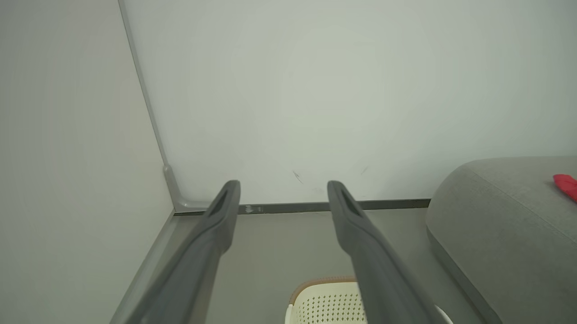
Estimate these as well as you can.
estimated depth of the point at (x=338, y=84) - 745mm
lens-to-point at (x=106, y=65) distance - 560mm
depth order the point at (x=362, y=24) vs the point at (x=318, y=309) - farther - the point at (x=362, y=24)
line length the point at (x=338, y=84) to the point at (x=318, y=309) - 654mm
greater camera distance (the point at (x=330, y=132), the point at (x=471, y=173)) - the point at (x=330, y=132)
spatial distance the point at (x=106, y=65) to the point at (x=271, y=105) - 470mm
the point at (x=271, y=105) observed depth - 772mm
